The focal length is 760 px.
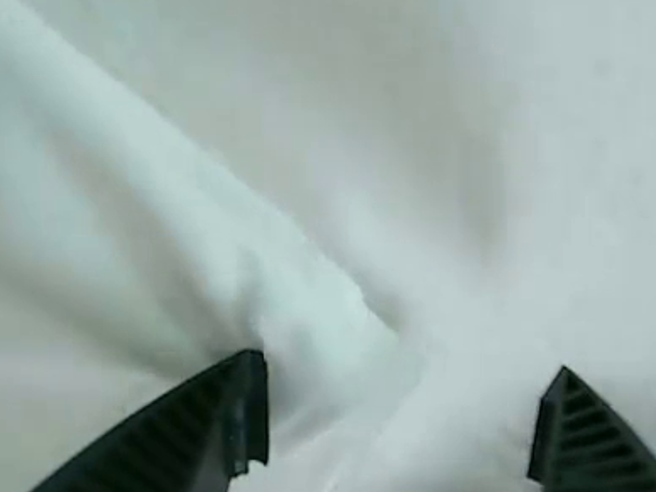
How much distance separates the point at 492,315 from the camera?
0.468ft

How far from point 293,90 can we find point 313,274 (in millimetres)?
33

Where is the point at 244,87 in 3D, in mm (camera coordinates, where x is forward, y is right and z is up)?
(127, -14, 26)

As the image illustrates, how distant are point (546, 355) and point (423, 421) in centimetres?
2.7

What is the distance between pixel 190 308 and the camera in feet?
0.455

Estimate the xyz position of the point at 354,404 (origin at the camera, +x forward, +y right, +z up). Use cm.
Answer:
(14.9, 0.5, -3.1)

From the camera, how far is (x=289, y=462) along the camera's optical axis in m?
0.153

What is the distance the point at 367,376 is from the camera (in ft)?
0.480

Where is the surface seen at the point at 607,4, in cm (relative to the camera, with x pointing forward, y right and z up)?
(12.3, 4.4, 3.8)

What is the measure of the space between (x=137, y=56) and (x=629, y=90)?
81 mm

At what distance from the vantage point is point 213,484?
11.1cm

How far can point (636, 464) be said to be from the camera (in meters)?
0.102

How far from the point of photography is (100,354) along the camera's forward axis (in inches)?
5.67

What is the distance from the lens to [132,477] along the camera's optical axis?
98mm

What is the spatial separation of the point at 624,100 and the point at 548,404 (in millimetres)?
52

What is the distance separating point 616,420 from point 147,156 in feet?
0.278

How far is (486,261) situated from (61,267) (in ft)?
0.252

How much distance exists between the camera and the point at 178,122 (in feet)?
0.423
